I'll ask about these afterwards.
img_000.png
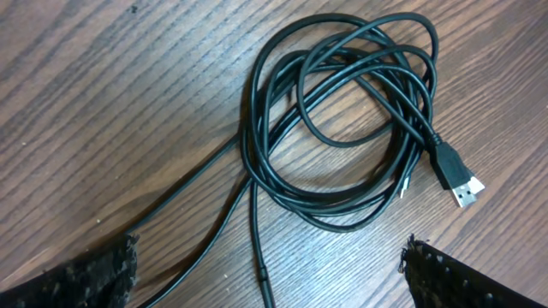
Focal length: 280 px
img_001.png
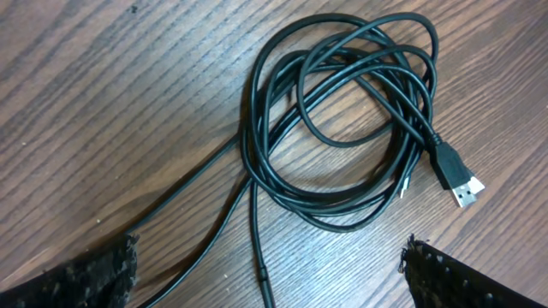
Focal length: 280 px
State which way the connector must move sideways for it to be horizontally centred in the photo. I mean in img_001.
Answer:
left
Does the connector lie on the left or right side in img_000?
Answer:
right
